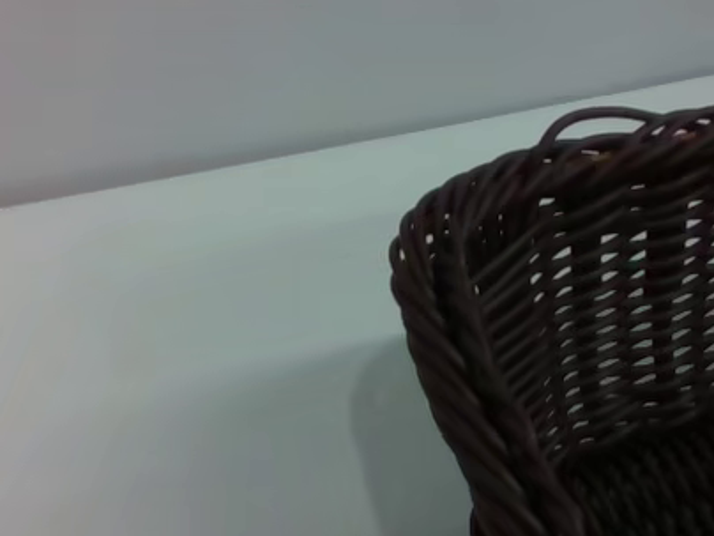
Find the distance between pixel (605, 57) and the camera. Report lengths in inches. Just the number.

22.1

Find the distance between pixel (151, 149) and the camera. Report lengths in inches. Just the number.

20.4

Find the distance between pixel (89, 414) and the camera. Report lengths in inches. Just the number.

16.3

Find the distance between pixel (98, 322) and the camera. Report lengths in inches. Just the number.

17.8

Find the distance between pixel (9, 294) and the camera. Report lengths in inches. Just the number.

18.4

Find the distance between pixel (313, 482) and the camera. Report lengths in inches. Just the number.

15.2

